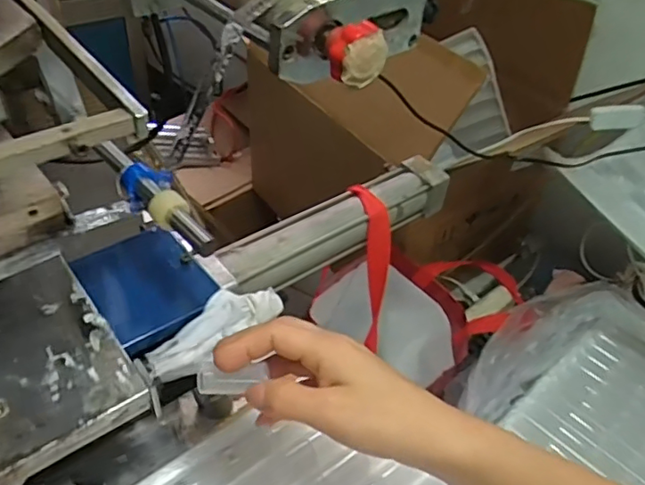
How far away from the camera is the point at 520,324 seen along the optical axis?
30.00 inches

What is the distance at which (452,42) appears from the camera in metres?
1.046

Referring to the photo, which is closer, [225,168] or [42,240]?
[42,240]

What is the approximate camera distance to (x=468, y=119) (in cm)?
108.0

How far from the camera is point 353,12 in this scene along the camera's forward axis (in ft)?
1.394

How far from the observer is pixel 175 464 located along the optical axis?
406 mm

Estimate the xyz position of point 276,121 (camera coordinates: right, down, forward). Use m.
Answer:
(-0.090, -0.236, 1.129)

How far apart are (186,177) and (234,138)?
0.526 ft

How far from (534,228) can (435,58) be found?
1.580 feet

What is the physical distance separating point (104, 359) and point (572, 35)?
2.679ft

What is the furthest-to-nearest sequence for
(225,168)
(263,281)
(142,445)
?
1. (225,168)
2. (263,281)
3. (142,445)

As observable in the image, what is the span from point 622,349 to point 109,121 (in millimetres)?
744

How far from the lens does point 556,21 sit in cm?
88.2

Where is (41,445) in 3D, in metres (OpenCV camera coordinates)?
(-0.156, 0.113, 0.321)

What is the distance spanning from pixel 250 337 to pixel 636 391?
2.015ft

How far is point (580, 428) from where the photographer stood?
67.1 centimetres

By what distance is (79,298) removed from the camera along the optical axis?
1.307 ft

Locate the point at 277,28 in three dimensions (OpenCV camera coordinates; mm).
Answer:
(-26, -123, 334)

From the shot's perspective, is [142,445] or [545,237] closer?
[142,445]

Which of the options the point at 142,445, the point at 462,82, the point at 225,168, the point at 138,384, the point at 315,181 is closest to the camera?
the point at 138,384

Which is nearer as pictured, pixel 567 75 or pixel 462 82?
pixel 462 82

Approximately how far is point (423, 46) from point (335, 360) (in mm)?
625

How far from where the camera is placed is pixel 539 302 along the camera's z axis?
79.9 centimetres
